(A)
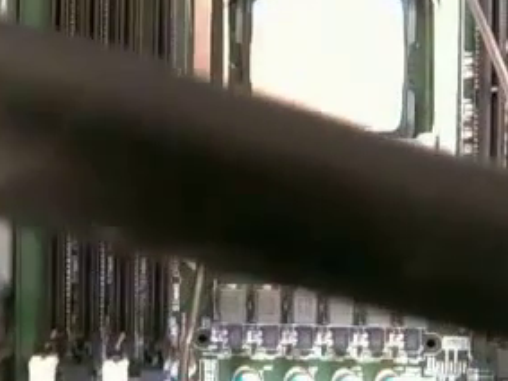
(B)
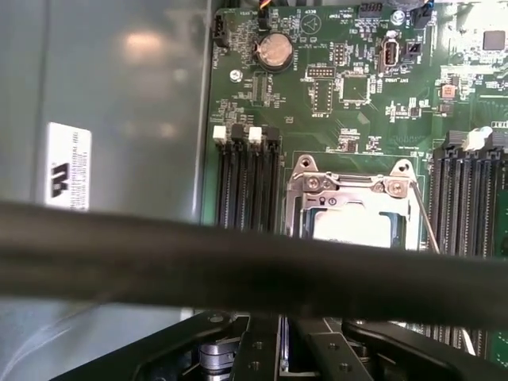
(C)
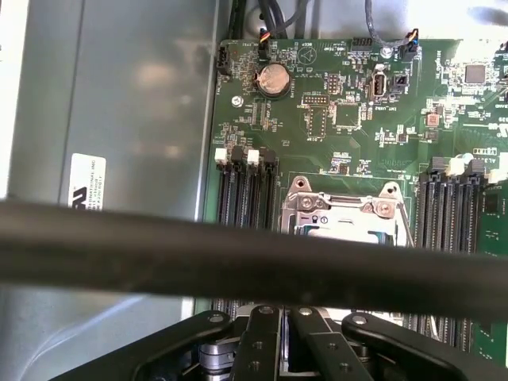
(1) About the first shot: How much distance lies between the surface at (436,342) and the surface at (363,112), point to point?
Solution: About 2.7 inches
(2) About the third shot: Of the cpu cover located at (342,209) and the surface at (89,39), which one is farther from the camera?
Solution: The cpu cover located at (342,209)
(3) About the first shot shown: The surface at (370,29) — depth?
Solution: About 8.1 inches
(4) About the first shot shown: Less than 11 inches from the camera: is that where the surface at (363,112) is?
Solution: Yes
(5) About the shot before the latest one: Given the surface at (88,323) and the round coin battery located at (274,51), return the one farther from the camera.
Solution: The round coin battery located at (274,51)
